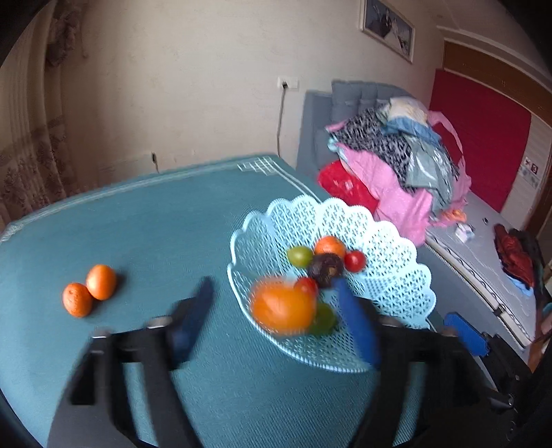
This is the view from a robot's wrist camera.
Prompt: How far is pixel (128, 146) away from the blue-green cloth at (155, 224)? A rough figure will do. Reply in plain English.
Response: Looks like 45 in.

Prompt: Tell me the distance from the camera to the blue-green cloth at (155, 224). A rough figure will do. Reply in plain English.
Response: Depth: 11 in.

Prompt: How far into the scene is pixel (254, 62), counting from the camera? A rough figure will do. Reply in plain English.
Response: Maybe 43 in.

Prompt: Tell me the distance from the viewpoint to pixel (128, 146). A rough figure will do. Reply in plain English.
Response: The camera is 40 in from pixel (128, 146).

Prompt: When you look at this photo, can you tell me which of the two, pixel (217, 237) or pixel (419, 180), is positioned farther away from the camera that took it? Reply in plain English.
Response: The more distant is pixel (419, 180).

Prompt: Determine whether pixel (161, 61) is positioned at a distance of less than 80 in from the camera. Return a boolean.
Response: true

